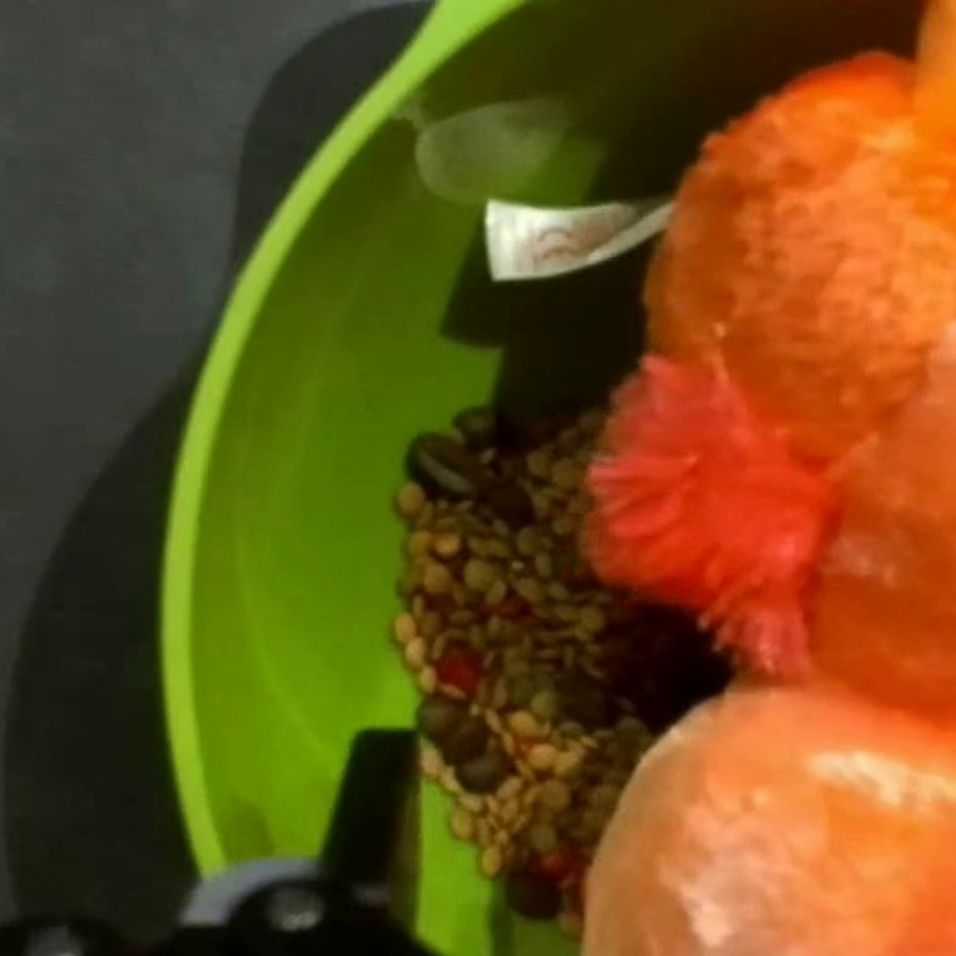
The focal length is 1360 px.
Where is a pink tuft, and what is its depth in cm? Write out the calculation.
Location: (716, 512)
Edges: (606, 437), (814, 568)
Apparent size = √((814 - 606)² + (568 - 437)²) = 246 px
Real size ≈ 3.5 cm
Distance = focal length × real size / apparent size = 1360 × 3.5 / 246 = 19.3 cm
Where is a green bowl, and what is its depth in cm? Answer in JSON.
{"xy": [378, 336], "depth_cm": 21.3}
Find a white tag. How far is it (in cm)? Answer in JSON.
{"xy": [551, 243], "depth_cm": 21.6}
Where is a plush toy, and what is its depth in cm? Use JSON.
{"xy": [914, 480], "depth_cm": 17.1}
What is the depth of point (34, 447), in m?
0.233
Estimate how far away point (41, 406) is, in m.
0.233
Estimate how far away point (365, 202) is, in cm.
17.6
